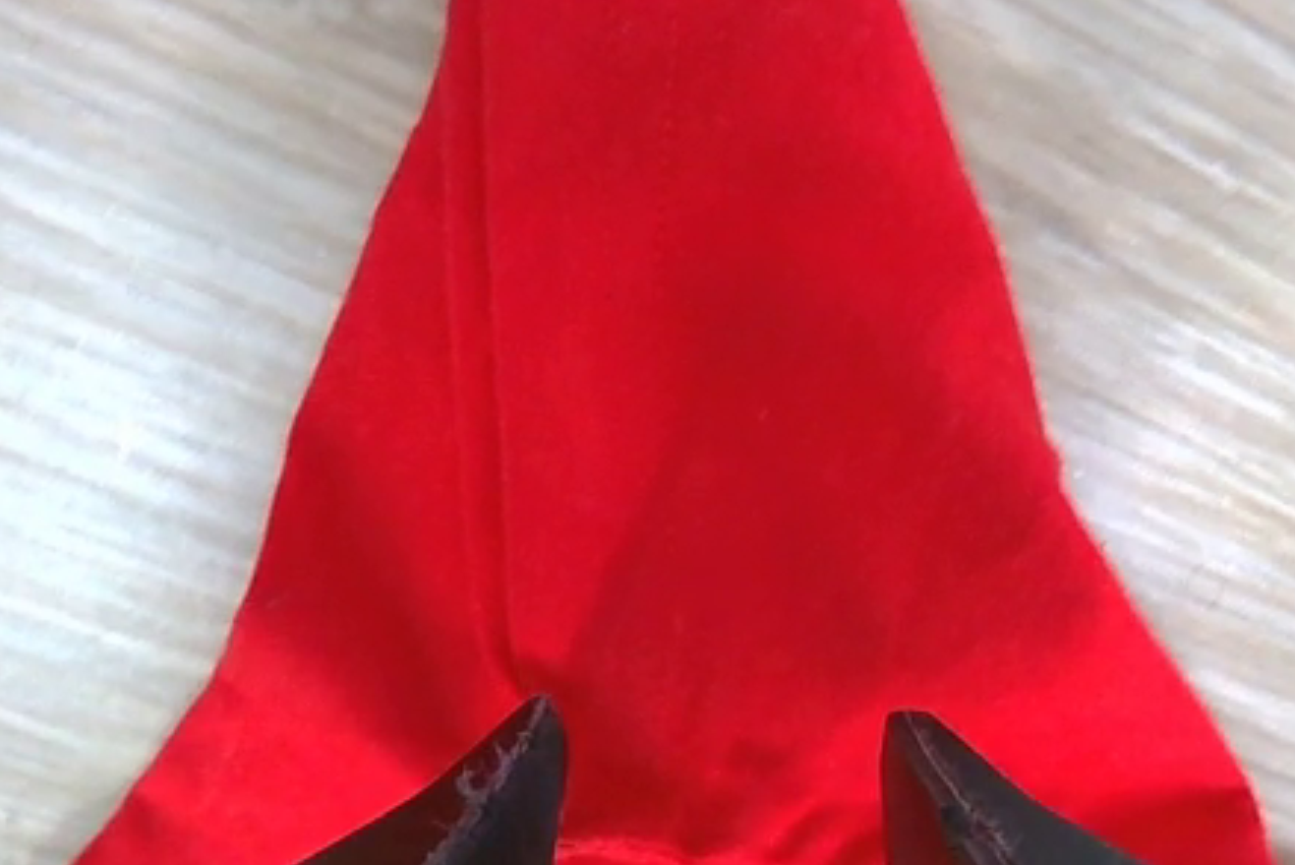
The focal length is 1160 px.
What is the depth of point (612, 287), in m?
0.142
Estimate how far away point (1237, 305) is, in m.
0.151
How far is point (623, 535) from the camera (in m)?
0.153
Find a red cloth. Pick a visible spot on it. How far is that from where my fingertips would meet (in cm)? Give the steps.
Where the fingertips would meet: at (728, 736), depth ≈ 14.9 cm
Red cloth: at (671, 447), depth ≈ 15.0 cm
Forward = object depth − fingertip depth = 15.0 − 14.9 = 0.1 cm
Right of the fingertips ≈ -0.7 cm
Down from the fingertips ≈ -3.7 cm
Distance = √(forward² + right² + down²) = √(0.1² + (-0.7)² + (-3.7)²) = 3.8 cm
